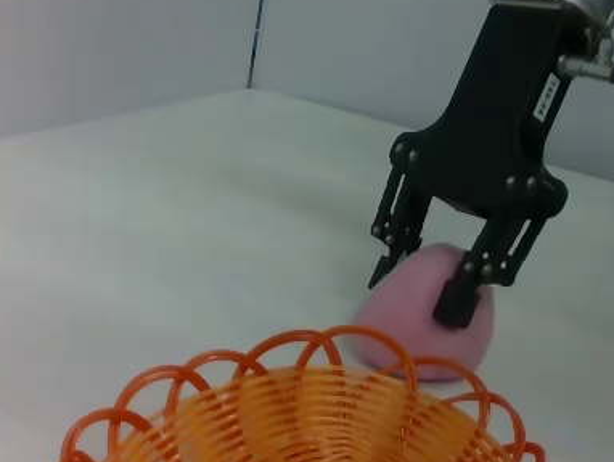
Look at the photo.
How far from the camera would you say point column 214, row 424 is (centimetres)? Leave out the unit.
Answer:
31.9
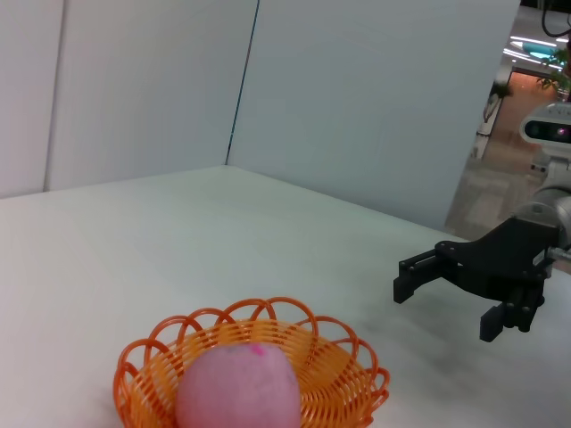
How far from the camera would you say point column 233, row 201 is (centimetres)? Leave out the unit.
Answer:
71.7
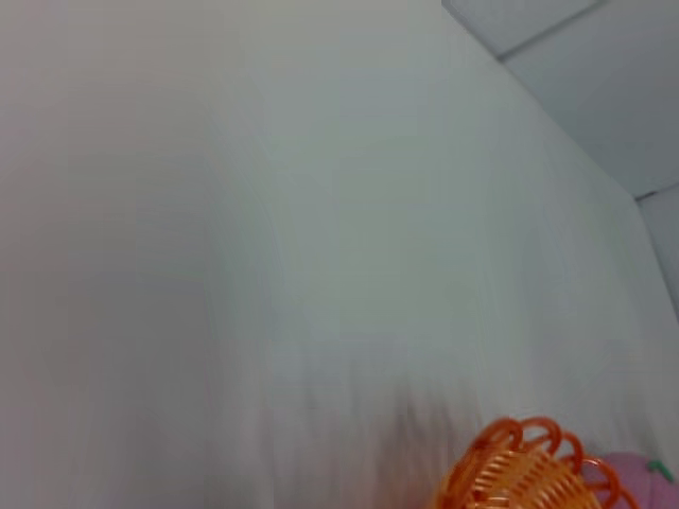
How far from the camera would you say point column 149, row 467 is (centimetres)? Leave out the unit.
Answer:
15.9
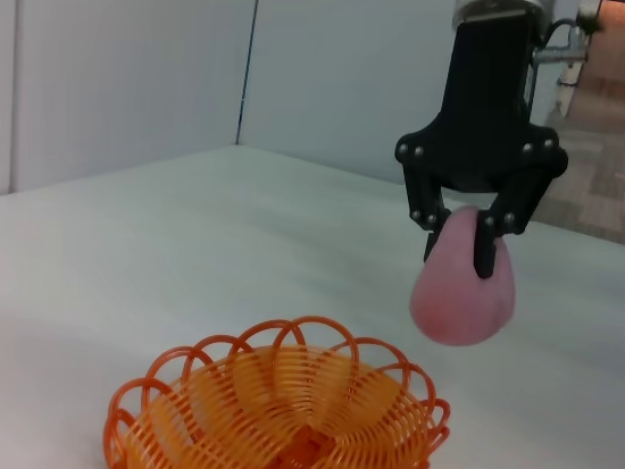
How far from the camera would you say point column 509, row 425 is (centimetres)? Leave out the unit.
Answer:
37.8
